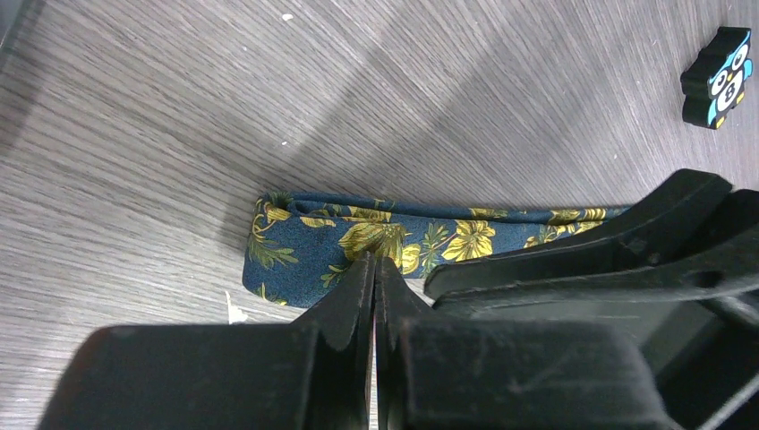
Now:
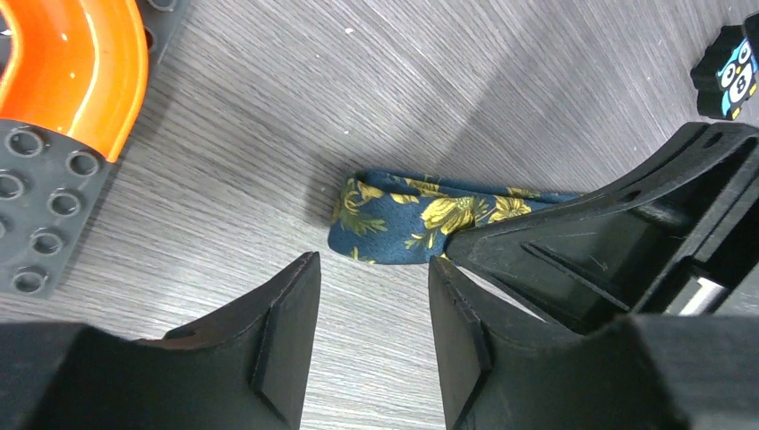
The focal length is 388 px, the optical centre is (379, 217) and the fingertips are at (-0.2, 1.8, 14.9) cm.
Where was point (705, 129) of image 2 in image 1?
[705, 179]
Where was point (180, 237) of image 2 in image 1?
[64, 273]
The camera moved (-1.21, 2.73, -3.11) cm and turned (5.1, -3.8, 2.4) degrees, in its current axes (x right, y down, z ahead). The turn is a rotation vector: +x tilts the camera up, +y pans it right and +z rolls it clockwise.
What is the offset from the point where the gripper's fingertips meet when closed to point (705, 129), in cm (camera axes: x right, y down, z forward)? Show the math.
Same point in image 1: (705, 179)
Lens distortion: small
With the camera's turn undone = (705, 179) rotated by (-5.1, 3.8, -2.4) degrees = (748, 198)
Shift in y = 198 - 129 = 69 px
Pixels from centre = 198 - 217 = -19 px
Depth = (focal length * move down - pixels from centre * move ahead) / shift = (388 * 2.73 - (-19) * (-3.11)) / 69 = (1059.24 - 59.09) / 69 = 1000.15 / 69 = 14.5 cm
Right of the camera: about 12.4 cm
Down from the camera: about -3.3 cm
From the fingertips = (right, down, depth) - fingertips = (12.4, -3.3, 14.5) - (-0.2, 1.8, 14.9) = (12.6, -5.1, -0.4) cm
Between the fingers? no
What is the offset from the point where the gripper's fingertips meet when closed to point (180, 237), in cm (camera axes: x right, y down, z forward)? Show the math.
Same point in image 1: (64, 273)
Lens distortion: small
With the camera's turn undone = (64, 273) rotated by (-5.1, 3.8, -2.4) degrees = (103, 317)
Shift in y = 317 - 237 = 80 px
Pixels from centre = 317 - 217 = 100 px
Depth = (focal length * move down - pixels from centre * move ahead) / shift = (388 * 2.73 - 100 * (-3.11)) / 80 = (1059.24 - (-311)) / 80 = 1370.24 / 80 = 17.1 cm
Right of the camera = (x - centre x) * depth / focal length = (180 - 379) * 17.1 / 388 = -8.8 cm
Down from the camera = (y - centre y) * depth / focal length = (237 - 217) * 17.1 / 388 = 0.9 cm
From the fingertips = (right, down, depth) - fingertips = (-8.8, 0.9, 17.1) - (-0.2, 1.8, 14.9) = (-8.6, -0.9, 2.2) cm
Between the fingers? no
